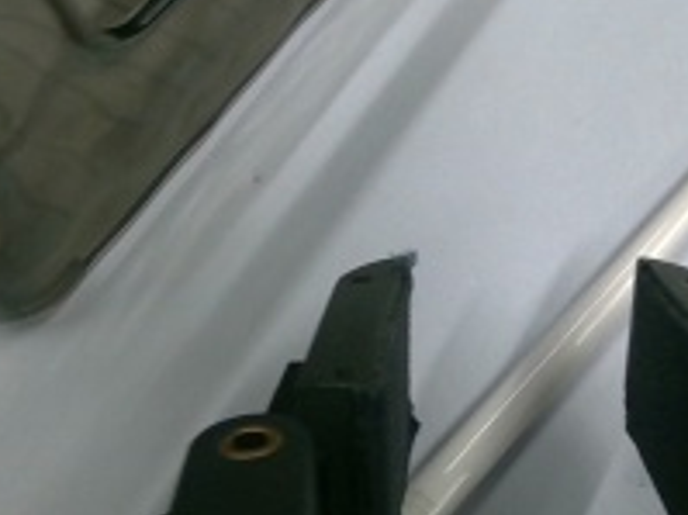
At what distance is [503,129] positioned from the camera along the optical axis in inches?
5.54

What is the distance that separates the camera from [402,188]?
0.451 ft

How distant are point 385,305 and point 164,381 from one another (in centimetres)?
5.3

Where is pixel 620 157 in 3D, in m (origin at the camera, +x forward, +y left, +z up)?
(0.136, -0.052, 0.019)

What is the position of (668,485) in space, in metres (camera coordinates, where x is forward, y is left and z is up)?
(0.080, -0.037, -0.026)

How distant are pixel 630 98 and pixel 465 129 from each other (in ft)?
0.11

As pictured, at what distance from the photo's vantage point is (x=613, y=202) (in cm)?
13.2

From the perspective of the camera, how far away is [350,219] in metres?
0.14

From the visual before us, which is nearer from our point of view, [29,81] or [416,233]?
[29,81]

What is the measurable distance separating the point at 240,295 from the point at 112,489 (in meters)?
0.04

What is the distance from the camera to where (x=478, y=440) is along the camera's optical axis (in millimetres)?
117

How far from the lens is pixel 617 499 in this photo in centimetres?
11.0

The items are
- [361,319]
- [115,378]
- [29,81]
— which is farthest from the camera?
[115,378]

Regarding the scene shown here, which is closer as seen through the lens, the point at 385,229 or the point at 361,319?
the point at 361,319

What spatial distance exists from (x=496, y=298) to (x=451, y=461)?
2.9cm

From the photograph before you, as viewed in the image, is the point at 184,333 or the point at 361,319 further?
the point at 184,333

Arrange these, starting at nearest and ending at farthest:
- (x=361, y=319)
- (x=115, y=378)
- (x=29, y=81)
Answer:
1. (x=361, y=319)
2. (x=29, y=81)
3. (x=115, y=378)

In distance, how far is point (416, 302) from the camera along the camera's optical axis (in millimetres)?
128

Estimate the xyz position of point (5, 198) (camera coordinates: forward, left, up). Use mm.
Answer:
(114, 47, 8)

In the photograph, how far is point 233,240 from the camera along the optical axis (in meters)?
0.14

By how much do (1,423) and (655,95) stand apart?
5.07 inches

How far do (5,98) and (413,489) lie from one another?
78mm

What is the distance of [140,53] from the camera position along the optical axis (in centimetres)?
12.0
